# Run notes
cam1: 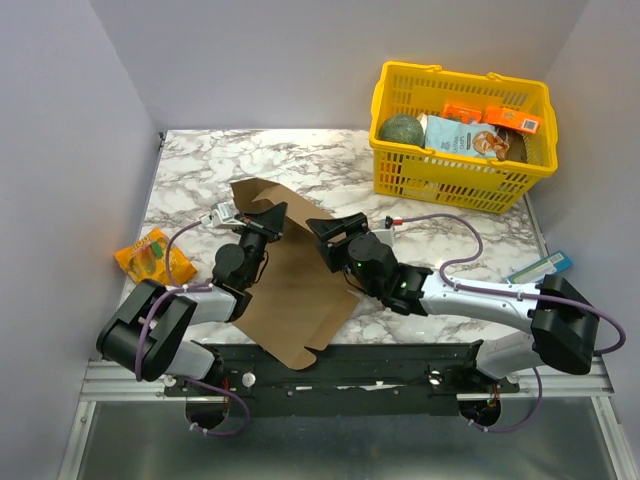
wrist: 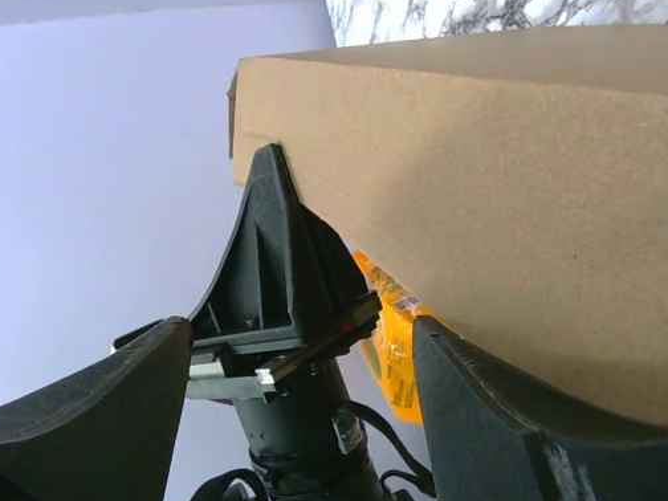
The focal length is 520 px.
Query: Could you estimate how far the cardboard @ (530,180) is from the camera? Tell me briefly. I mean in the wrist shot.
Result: Close to 11.0 centimeters.
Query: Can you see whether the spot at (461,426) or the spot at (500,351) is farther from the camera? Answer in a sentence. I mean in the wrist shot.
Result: The farther one is the spot at (500,351).
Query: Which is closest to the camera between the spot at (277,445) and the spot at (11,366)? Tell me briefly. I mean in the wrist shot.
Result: The spot at (277,445), by the look of it.
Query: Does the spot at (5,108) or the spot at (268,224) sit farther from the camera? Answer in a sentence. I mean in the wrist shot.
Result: The spot at (5,108) sits farther back.
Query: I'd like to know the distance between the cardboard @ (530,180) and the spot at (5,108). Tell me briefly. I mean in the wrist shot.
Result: Estimated: 74.5 centimeters.
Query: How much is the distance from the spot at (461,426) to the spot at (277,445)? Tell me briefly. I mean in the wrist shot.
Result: ~16.3 centimeters
